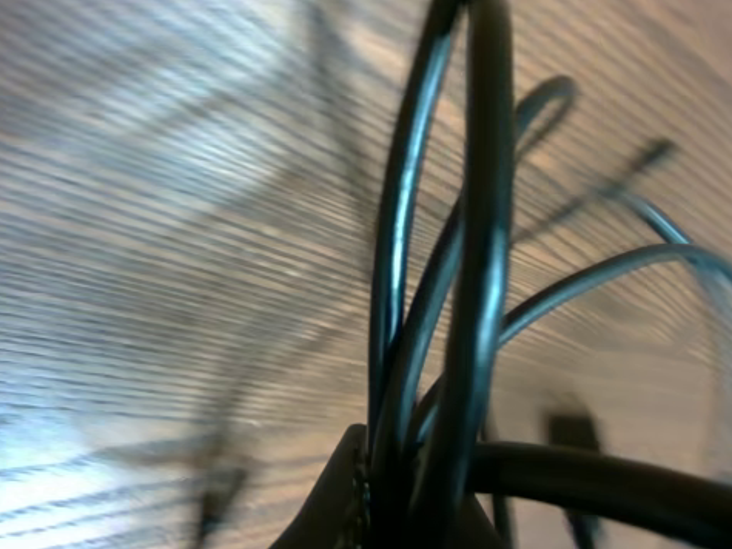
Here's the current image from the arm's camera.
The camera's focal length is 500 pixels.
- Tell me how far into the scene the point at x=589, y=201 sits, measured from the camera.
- Seen from the camera, the point at x=589, y=201 lies at a depth of 28.5 cm.
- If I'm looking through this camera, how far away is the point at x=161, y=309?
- The distance from the camera to the point at x=161, y=309 is 17.7 cm.
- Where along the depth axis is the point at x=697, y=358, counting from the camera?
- The z-distance from the camera to the point at x=697, y=358 is 43.3 cm.
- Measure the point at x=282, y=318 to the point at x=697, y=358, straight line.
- Measured point to point, the point at x=282, y=318 and the point at x=697, y=358 are 41.1 cm apart.
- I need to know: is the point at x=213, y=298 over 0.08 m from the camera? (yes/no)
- Yes
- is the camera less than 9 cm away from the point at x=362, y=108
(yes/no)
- No
